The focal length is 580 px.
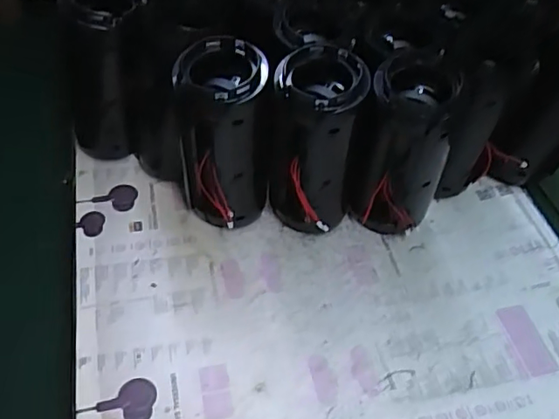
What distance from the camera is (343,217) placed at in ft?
1.563

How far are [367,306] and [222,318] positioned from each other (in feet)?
0.350

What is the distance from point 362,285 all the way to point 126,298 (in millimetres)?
175

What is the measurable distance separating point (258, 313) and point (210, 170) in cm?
10.9

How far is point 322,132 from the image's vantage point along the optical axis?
37.1 cm

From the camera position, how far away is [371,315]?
0.421 m

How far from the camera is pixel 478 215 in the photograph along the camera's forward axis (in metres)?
0.496

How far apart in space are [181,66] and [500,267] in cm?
29.0

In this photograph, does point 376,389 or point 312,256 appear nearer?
point 376,389

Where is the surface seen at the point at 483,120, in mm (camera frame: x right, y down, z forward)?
(152, -67, 430)

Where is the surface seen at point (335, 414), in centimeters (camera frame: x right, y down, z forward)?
(3.6, 13.2, 37.0)

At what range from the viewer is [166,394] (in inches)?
14.51

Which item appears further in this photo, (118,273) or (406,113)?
(118,273)

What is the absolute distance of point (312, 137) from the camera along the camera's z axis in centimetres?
37.3

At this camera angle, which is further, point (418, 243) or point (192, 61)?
point (418, 243)

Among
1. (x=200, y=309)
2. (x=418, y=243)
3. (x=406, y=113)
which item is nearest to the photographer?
(x=406, y=113)

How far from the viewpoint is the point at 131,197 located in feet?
1.578

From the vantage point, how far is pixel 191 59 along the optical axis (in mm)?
377

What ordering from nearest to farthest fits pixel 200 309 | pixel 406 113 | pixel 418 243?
pixel 406 113 < pixel 200 309 < pixel 418 243

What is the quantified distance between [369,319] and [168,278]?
15.2 cm

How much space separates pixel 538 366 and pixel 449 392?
0.071 metres

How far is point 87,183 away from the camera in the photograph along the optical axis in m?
0.489

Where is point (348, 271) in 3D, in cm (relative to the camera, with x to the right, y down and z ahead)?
(5.3, 4.9, 44.8)
